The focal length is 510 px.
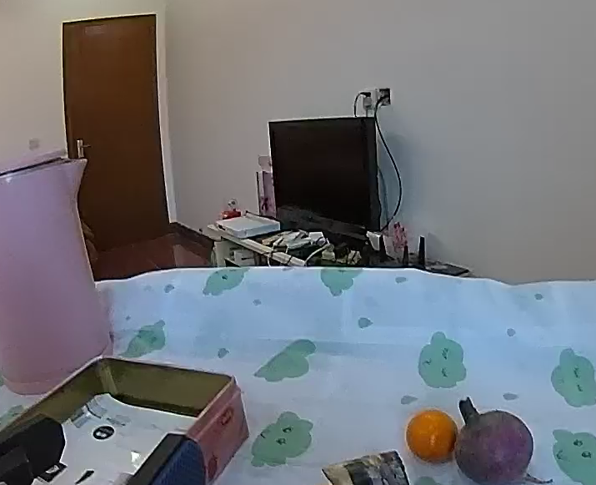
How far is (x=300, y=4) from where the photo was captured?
2.343 m

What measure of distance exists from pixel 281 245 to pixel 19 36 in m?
3.324

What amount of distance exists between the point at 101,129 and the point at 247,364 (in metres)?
4.193

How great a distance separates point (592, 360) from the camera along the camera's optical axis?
0.387m

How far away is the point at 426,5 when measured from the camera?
5.460 ft

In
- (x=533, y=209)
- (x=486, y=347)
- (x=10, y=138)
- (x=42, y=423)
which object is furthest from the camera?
(x=10, y=138)

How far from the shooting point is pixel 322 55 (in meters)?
2.258

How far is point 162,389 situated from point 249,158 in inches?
106.64

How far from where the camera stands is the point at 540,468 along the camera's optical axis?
28.4cm

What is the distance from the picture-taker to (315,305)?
515 millimetres

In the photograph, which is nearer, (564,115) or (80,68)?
(564,115)

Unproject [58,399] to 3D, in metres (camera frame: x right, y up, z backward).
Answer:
(-0.202, -0.119, -0.375)

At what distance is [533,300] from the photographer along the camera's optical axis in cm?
44.0

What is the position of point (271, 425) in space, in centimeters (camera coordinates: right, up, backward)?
(-2.5, -14.1, -38.3)

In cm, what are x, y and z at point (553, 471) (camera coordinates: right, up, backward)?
(16.1, -14.9, -27.8)

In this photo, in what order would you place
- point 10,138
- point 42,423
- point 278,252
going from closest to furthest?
point 42,423
point 278,252
point 10,138

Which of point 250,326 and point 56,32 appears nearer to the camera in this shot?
point 250,326

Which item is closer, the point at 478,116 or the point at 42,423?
the point at 42,423

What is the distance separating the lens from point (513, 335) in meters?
0.426

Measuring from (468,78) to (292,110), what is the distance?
1139 mm

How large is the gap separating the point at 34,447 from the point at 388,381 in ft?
1.082

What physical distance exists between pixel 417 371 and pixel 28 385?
1.283 feet

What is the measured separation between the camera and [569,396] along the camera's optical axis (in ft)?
1.180
